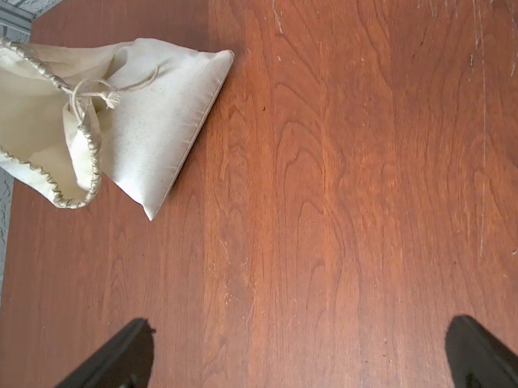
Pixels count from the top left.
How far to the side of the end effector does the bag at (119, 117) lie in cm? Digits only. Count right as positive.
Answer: -17.7
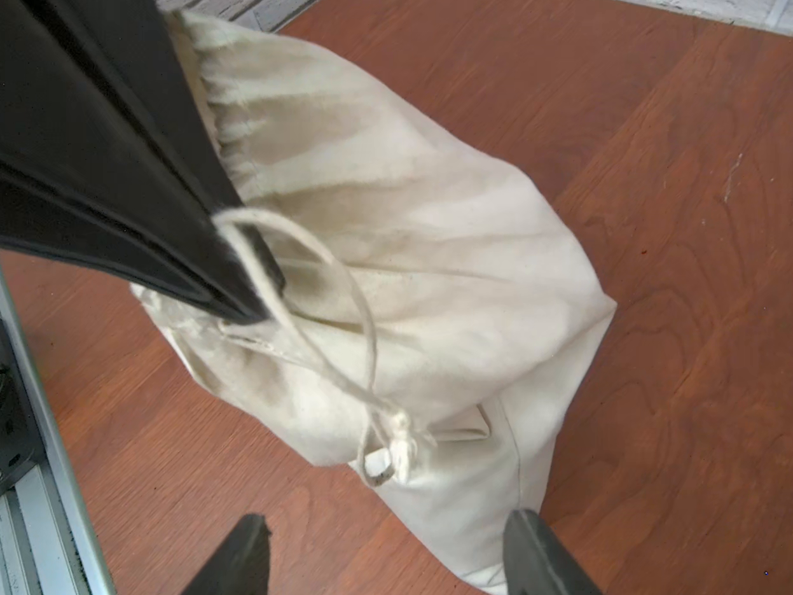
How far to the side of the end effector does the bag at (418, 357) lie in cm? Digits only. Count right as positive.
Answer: 0.7
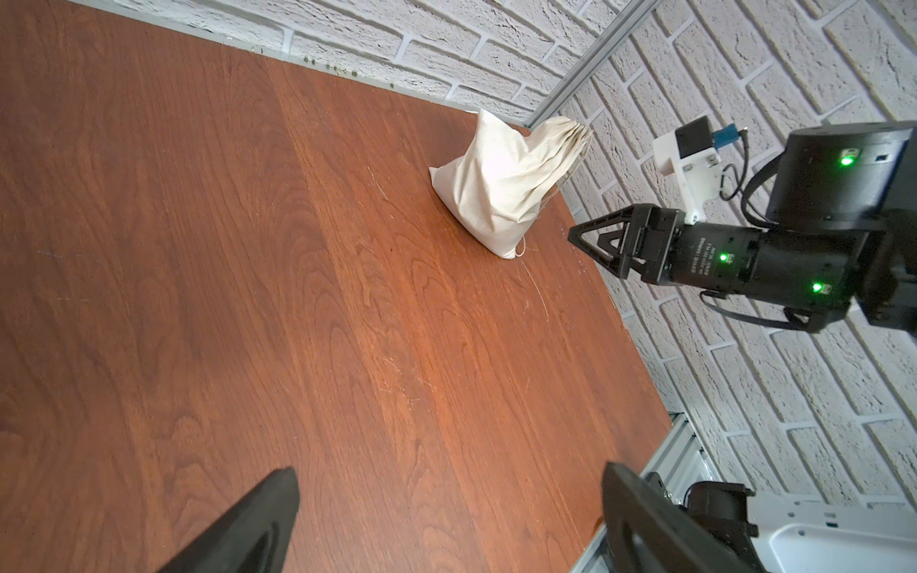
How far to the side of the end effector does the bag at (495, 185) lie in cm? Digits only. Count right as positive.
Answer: 5.6
